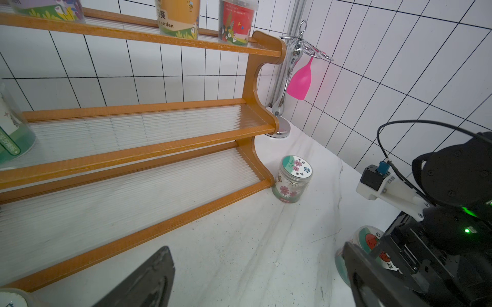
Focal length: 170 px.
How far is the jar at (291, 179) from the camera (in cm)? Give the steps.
True size ≈ 11.1 cm
Edge pixels: (284, 201), (300, 158)
Size in the image = √((300 − 284)² + (201 − 158)²) = 46 px
Depth = focal length × true size ÷ size in the image = 170 × 11.1 ÷ 46 = 41.0 cm
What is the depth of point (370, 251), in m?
0.295
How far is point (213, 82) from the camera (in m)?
0.648
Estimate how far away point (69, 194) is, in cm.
32.8
